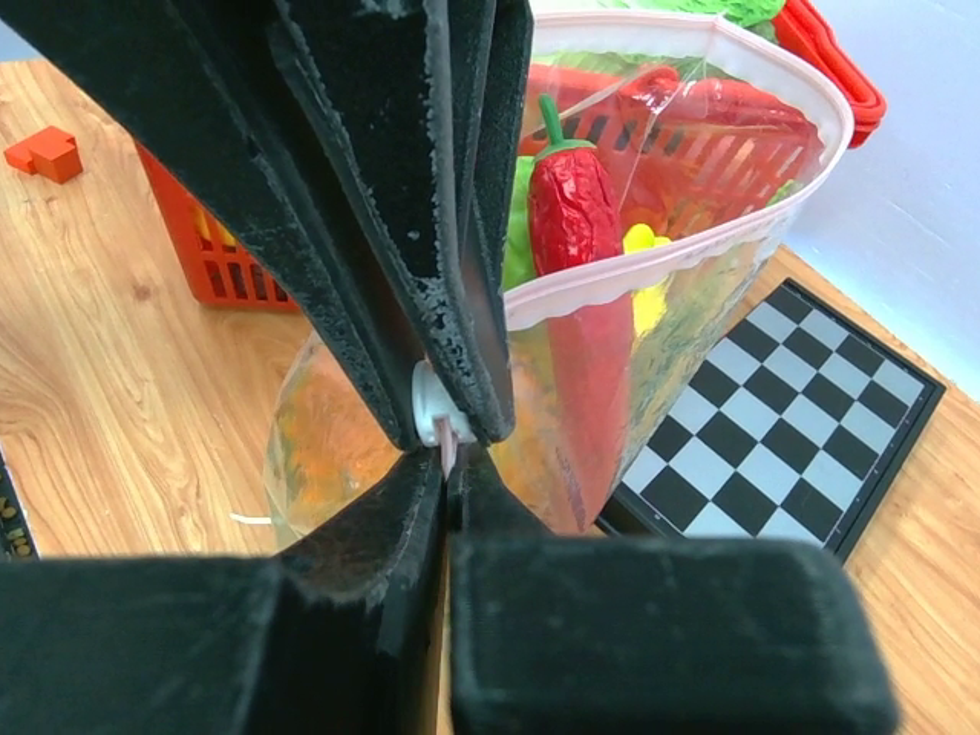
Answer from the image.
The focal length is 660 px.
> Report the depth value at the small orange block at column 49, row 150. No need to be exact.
54 cm from the camera.
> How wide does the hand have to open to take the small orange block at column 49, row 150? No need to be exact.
5 cm, roughly.
